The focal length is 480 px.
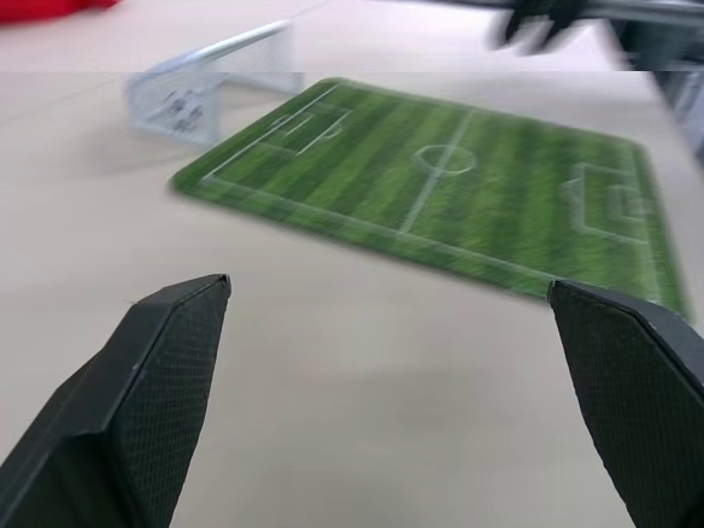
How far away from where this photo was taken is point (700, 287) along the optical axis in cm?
19.5

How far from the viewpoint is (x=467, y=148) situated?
11.25 inches

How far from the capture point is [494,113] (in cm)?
33.7

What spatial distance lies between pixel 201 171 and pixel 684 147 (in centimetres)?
31.4

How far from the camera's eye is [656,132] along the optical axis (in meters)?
0.335

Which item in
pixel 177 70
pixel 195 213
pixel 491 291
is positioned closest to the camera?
pixel 491 291

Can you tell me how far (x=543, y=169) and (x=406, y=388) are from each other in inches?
7.11

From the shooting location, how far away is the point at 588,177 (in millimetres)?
266

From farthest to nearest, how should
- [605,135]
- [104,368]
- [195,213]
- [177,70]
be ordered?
1. [605,135]
2. [177,70]
3. [195,213]
4. [104,368]

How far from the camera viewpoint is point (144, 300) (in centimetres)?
7.8

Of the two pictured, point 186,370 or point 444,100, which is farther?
point 444,100

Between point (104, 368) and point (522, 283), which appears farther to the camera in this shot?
point (522, 283)

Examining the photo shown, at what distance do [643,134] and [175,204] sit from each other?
31.3cm

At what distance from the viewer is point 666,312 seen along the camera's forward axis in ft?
0.243

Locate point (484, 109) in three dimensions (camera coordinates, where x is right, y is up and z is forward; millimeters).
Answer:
(96, 113, 345)

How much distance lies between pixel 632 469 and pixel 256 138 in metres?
0.251

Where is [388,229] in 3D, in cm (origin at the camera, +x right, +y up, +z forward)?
(1.6, 1.5, 21.1)

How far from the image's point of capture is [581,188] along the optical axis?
25.5 cm

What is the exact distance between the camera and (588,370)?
8.6 cm

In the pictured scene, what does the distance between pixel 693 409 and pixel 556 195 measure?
204 millimetres

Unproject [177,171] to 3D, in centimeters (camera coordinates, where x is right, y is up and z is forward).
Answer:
(-8.9, 4.8, 24.4)

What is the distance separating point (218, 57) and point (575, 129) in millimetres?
239

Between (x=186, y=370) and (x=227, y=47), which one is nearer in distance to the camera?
(x=186, y=370)
